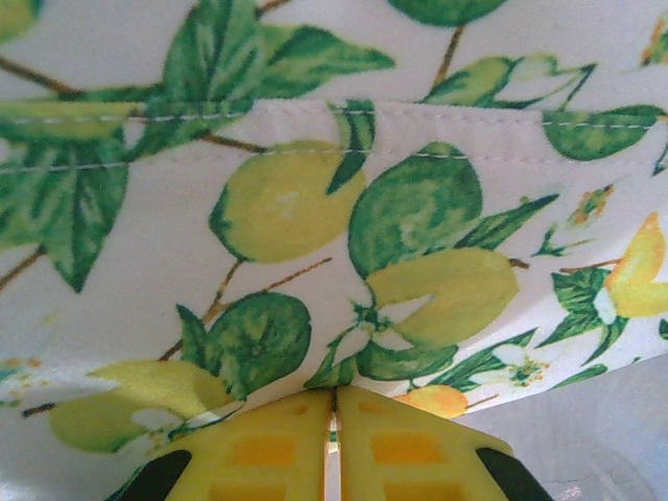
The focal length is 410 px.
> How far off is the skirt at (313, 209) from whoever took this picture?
6.5 centimetres
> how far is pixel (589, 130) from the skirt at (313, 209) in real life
5.1 centimetres
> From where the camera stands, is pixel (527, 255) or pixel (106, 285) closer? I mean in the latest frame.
pixel (106, 285)
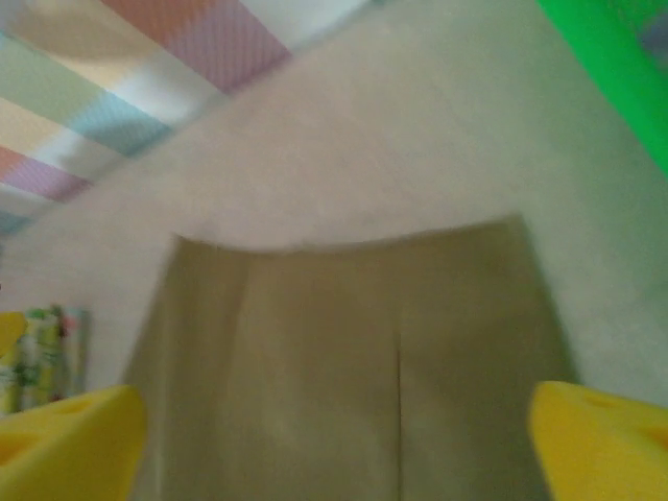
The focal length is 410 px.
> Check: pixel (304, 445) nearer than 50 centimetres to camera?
yes
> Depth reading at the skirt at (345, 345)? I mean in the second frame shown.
27.8 centimetres
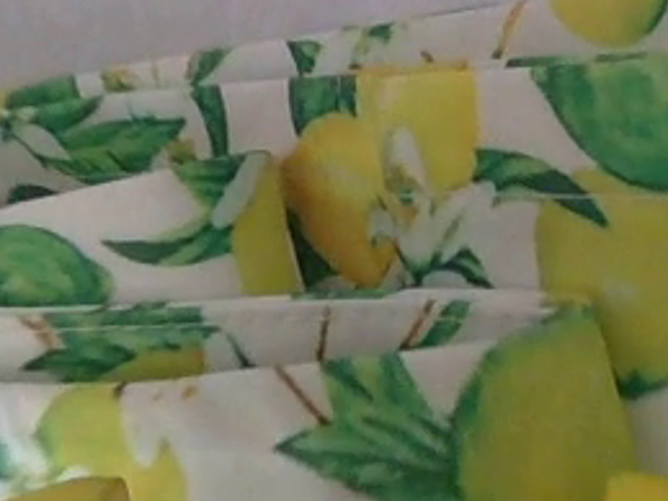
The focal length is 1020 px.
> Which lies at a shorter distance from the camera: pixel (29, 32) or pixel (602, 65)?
pixel (602, 65)
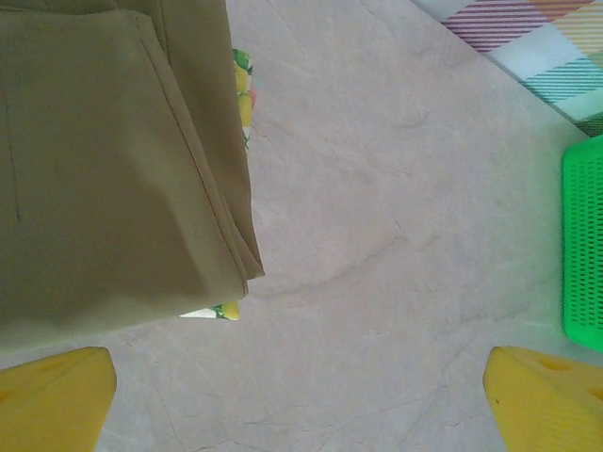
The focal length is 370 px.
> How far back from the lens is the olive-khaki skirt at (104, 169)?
19.3 centimetres
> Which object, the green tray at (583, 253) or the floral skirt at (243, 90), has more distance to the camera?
the green tray
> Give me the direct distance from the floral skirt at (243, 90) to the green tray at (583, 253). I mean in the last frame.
55.1 centimetres
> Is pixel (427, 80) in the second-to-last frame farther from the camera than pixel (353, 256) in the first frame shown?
yes
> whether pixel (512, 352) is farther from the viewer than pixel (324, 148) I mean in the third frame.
no
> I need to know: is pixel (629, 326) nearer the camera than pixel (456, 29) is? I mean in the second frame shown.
yes
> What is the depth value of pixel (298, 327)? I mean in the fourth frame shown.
33.0 centimetres
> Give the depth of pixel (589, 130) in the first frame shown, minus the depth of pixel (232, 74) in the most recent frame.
-16.4 centimetres
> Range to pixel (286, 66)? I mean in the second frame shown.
38.3 centimetres
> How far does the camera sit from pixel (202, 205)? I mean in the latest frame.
20.7 centimetres
